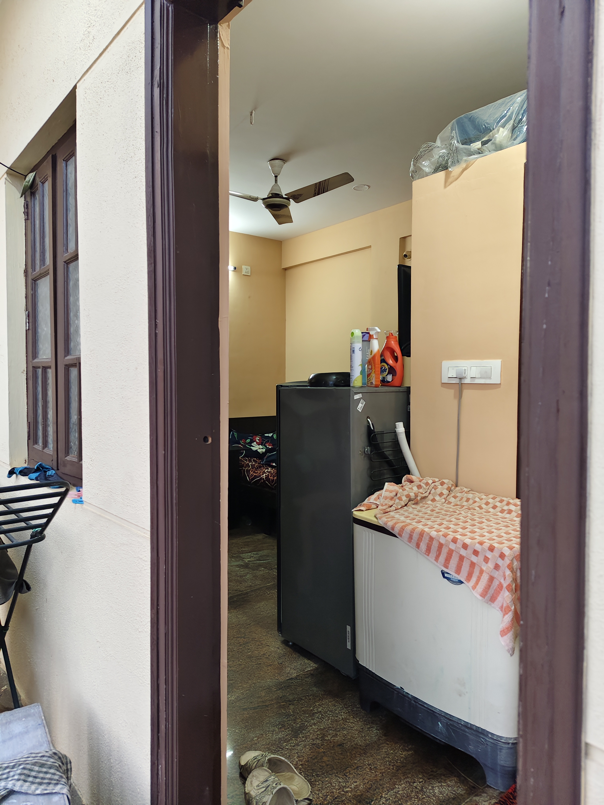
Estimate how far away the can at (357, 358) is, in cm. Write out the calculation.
Opposite edges: (356, 329), (356, 386)
Actual size ≈ 24.4 cm
Size in pixels = 386 - 329 = 57 px
Focal length ≈ 560 px
Depth = focal length · actual size / size in pixels = 560 · 24.4 / 57 = 239.7 cm
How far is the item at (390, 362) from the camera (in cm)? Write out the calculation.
Opposite edges: (391, 331), (391, 386)
Actual size ≈ 24.9 cm
Size in pixels = 386 - 331 = 55 px
Depth = focal length · actual size / size in pixels = 560 · 24.9 / 55 = 253.5 cm
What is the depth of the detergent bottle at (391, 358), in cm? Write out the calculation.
Opposite edges: (392, 331), (391, 386)
Actual size ≈ 24.8 cm
Size in pixels = √((392 - 391)² + (386 - 331)²) = 55 px
Depth = focal length · actual size / size in pixels = 560 · 24.8 / 55 = 252.5 cm
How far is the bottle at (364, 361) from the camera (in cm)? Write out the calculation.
Opposite edges: (366, 330), (365, 385)
Actual size ≈ 24.5 cm
Size in pixels = √((366 - 365)² + (385 - 330)²) = 55 px
Depth = focal length · actual size / size in pixels = 560 · 24.5 / 55 = 249.5 cm
